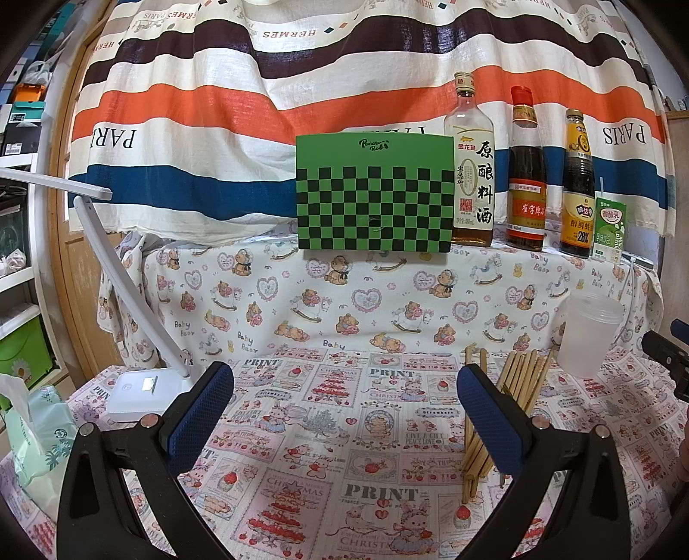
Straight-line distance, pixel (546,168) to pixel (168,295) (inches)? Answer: 24.8 inches.
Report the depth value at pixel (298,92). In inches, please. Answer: 11.5 inches.
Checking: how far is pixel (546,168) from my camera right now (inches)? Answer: 11.5 inches.
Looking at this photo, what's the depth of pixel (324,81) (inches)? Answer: 11.0 inches.
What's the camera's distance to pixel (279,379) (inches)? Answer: 11.4 inches.
